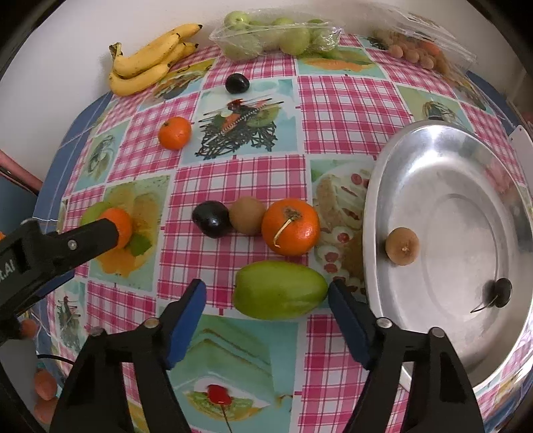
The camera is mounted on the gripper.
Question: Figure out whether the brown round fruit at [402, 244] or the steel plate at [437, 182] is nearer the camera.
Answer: Pretty sure it's the brown round fruit.

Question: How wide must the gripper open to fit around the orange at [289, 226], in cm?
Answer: I'd estimate 3.5 centimetres.

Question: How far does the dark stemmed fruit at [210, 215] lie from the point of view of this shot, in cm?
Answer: I'd estimate 13.7 centimetres.

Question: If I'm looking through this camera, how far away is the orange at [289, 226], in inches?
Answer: 4.5 inches.

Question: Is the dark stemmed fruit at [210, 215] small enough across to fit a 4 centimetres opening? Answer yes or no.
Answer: Yes.

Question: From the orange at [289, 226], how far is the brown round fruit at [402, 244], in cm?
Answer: Just about 7.4 centimetres.

